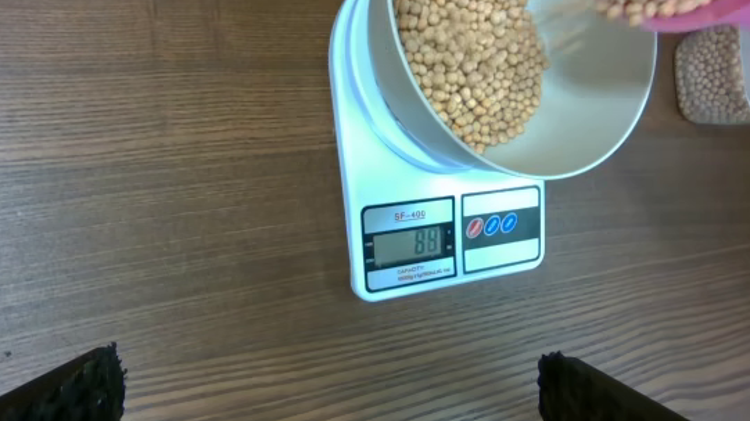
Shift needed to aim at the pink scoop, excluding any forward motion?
Roughly 14.9 cm to the right and 6.9 cm up.

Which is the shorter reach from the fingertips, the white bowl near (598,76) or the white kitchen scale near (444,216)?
The white kitchen scale.

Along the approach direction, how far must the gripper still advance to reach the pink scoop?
10.9 cm in the pointing direction.

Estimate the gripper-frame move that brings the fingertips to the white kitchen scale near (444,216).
The hand-frame displacement from the fingertips to the white kitchen scale near (444,216) is 6.7 cm to the right, 5.8 cm down and 19.5 cm forward.

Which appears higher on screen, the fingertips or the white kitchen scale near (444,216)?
In the picture, the white kitchen scale near (444,216) appears higher than the fingertips.

